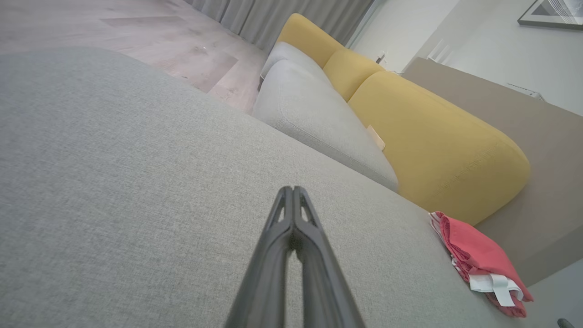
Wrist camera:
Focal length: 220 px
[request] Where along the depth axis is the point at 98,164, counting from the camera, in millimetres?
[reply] 186 mm
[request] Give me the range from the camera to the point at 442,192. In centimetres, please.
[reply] 76.6 cm
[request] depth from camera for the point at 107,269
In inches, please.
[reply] 5.5 in
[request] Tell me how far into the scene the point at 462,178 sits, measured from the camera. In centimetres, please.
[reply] 72.9 cm
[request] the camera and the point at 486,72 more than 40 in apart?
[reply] yes
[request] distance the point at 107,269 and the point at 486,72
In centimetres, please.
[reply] 203.8 cm
